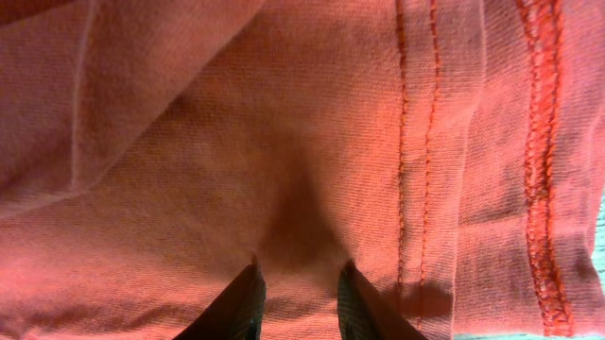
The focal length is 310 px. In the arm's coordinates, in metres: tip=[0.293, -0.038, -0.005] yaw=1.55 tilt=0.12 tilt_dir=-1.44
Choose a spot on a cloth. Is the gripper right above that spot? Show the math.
Cloth: pixel (309, 133)
Going straight down, the gripper lands at: (299, 278)
Error right in the picture ≈ 0.002 m
Error up in the picture ≈ 0.047 m
Picture right, in the arm's axes = (cos(yaw), sin(yaw)) = (cos(1.55), sin(1.55)) = (0.021, 1.000)
Picture up, in the arm's axes = (-sin(yaw), cos(yaw)) = (-1.000, 0.021)
Move = error right × picture right + error up × picture up = 0.002 × (0.021, 1.000) + 0.047 × (-1.000, 0.021) = (-0.047, 0.003) m
New position = tip + move = (0.293, -0.038) + (-0.047, 0.003) = (0.246, -0.035) m
Distance to move = √((-0.047)² + 0.003²) = 0.047 m
Lined up (within 0.02 m)? 0.047 ≥ 0.02, so no
